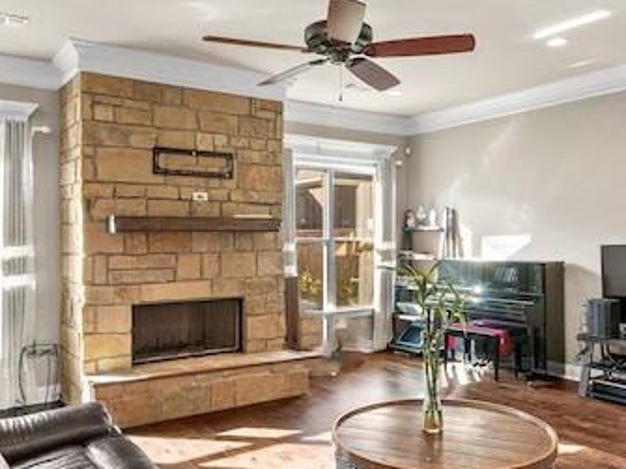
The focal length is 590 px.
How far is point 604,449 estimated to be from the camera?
3.60 meters

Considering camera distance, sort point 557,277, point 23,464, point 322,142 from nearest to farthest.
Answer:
point 23,464, point 557,277, point 322,142

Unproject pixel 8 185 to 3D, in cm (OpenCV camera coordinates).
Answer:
(-239, -38, 476)

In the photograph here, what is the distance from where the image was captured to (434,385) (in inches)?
98.5

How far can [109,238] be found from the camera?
15.1 ft

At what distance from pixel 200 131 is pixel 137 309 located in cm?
157

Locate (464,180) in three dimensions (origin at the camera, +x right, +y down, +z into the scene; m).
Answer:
(1.72, -0.61, 6.56)

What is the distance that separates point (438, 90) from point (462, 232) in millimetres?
1692

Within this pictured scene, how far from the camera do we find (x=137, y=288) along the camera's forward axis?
15.5 ft

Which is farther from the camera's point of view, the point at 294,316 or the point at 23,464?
the point at 294,316

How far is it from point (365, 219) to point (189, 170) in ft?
9.06

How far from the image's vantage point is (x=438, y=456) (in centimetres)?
223

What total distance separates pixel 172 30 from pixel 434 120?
11.8 ft

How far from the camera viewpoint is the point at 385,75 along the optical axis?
11.3 ft

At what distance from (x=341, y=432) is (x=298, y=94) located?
417 cm

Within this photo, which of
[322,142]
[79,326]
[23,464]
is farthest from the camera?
[322,142]

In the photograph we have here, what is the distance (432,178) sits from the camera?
22.9ft

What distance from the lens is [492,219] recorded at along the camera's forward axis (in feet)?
20.5

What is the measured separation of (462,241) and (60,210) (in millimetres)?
4128

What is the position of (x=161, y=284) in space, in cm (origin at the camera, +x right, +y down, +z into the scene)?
(-122, 41, 482)

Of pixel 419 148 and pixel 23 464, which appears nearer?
pixel 23 464

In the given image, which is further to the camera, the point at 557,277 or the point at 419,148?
the point at 419,148

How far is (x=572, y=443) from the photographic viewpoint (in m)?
3.70
